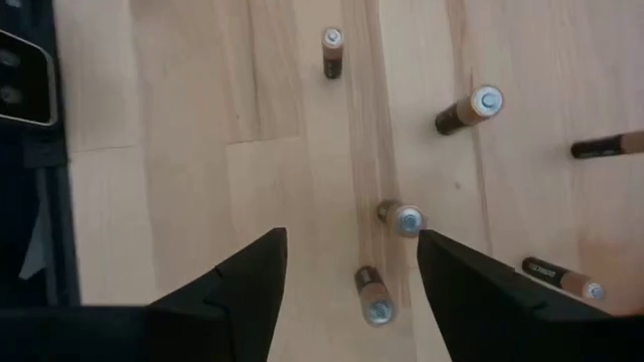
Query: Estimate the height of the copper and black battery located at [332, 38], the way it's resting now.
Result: 41 mm
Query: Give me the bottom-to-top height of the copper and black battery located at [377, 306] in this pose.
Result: 47 mm
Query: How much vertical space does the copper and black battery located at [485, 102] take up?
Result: 49 mm
